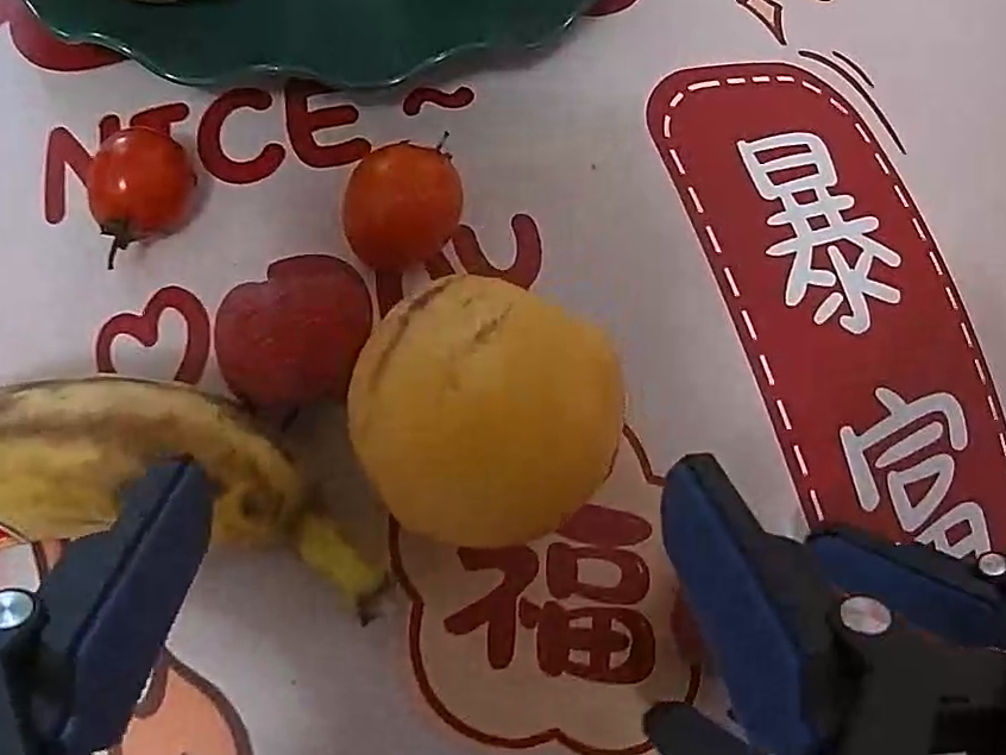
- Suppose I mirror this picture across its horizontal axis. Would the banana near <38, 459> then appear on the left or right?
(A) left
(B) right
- A
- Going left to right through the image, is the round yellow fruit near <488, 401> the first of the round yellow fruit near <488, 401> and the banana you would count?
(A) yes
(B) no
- B
